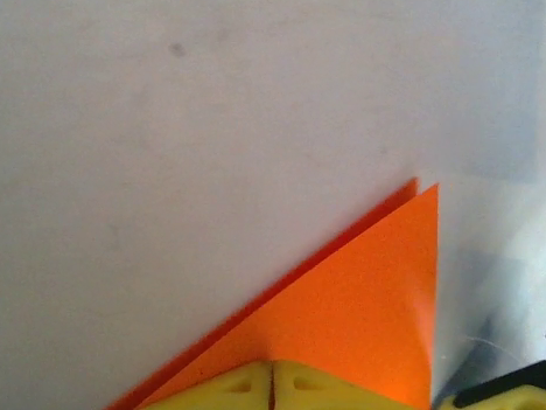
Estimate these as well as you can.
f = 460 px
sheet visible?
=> yes
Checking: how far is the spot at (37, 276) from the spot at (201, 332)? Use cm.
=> approximately 3.2 cm
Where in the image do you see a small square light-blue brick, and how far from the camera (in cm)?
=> not visible
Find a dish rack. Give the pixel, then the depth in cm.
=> no dish rack in this image
